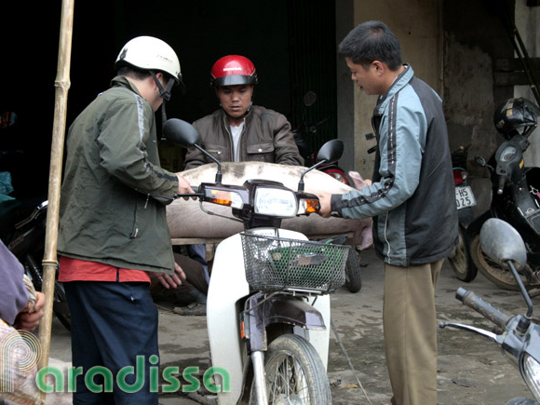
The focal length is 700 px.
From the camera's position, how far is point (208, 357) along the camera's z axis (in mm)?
4535

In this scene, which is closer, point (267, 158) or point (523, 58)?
point (267, 158)

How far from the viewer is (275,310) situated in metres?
2.87

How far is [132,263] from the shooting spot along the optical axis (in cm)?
272

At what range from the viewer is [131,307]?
2.77 metres

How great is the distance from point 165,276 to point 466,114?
595cm

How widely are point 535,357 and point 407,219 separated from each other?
1.11 meters

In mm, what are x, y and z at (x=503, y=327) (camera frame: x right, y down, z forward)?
(724, 387, 2174)

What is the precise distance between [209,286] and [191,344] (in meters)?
1.82

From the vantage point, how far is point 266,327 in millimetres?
3041

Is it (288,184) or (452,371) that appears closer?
(288,184)

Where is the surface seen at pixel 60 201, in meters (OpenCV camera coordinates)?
(-0.86, 0.00, 2.87)

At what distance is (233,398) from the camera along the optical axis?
9.98ft

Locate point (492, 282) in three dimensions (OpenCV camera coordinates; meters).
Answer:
(2.05, 0.74, 6.47)

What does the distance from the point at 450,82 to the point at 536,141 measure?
1225 mm

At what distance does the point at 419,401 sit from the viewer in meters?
3.06

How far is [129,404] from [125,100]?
1188 mm

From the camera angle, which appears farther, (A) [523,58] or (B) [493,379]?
(A) [523,58]

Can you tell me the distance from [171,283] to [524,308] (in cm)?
355

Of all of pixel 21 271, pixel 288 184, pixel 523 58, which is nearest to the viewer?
pixel 21 271

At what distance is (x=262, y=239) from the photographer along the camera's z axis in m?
2.60

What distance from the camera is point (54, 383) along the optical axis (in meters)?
2.97

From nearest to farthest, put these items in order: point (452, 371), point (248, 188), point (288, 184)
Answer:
point (248, 188) → point (288, 184) → point (452, 371)
